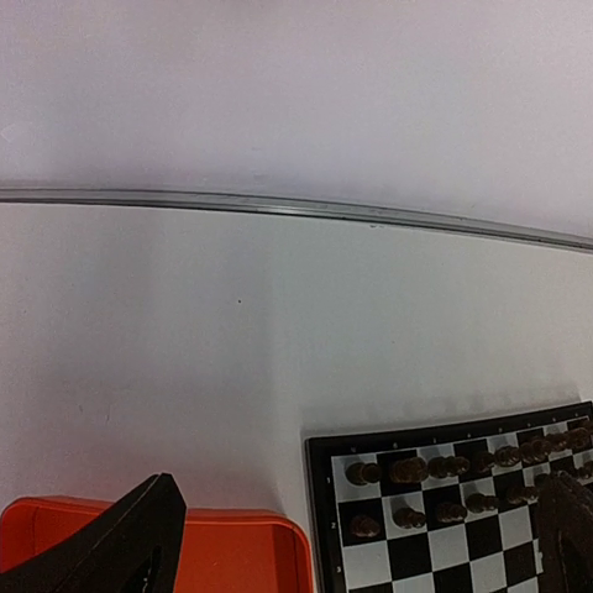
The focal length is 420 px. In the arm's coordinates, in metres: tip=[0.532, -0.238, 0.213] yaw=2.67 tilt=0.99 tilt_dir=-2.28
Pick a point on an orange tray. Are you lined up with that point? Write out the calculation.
Orange tray: pixel (235, 550)
Where the gripper would land if it went straight down: (257, 501)
Gap right in the image: about -0.013 m
Gap up in the image: about -0.036 m
Image right, in the arm's axes = (cos(yaw), sin(yaw)) = (cos(2.67), sin(2.67)) = (-0.891, 0.454)
Image up, in the arm's axes = (-sin(yaw), cos(yaw)) = (-0.454, -0.891)
Move = gap right * image right + gap up * image up = -0.013 * (-0.891, 0.454) + (-0.036) * (-0.454, -0.891) = (0.028, 0.026) m
Target = tip + move = (0.532, -0.238) + (0.028, 0.026) = (0.560, -0.212) m
Length of the move = sqrt(0.028^2 + 0.026^2) = 0.038 m
Lined up (within 0.02 m)? 0.038 >= 0.02, so no
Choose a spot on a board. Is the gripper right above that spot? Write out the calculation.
Board: pixel (484, 555)
Where the gripper would land if it went straight down: (257, 501)
Gap right in the image: about 0.169 m
Gap up in the image: about -0.044 m
Image right, in the arm's axes = (cos(yaw), sin(yaw)) = (cos(2.67), sin(2.67)) = (-0.891, 0.454)
Image up, in the arm's axes = (-sin(yaw), cos(yaw)) = (-0.454, -0.891)
Move = gap right * image right + gap up * image up = 0.169 * (-0.891, 0.454) + (-0.044) * (-0.454, -0.891) = (-0.131, 0.116) m
Target = tip + move = (0.532, -0.238) + (-0.131, 0.116) = (0.401, -0.122) m
Length of the move = sqrt((-0.131)^2 + 0.116^2) = 0.175 m
Lined up (within 0.02 m)? 0.175 >= 0.02, so no
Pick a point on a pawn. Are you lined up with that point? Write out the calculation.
Pawn: pixel (408, 518)
Where the gripper would land if it went straight down: (257, 501)
Gap right in the image: about 0.098 m
Gap up in the image: about -0.009 m
Image right, in the arm's axes = (cos(yaw), sin(yaw)) = (cos(2.67), sin(2.67)) = (-0.891, 0.454)
Image up, in the arm's axes = (-sin(yaw), cos(yaw)) = (-0.454, -0.891)
Move = gap right * image right + gap up * image up = 0.098 * (-0.891, 0.454) + (-0.009) * (-0.454, -0.891) = (-0.083, 0.053) m
Target = tip + move = (0.532, -0.238) + (-0.083, 0.053) = (0.449, -0.185) m
Length of the move = sqrt((-0.083)^2 + 0.053^2) = 0.098 m
Lined up (within 0.02 m)? 0.098 >= 0.02, so no
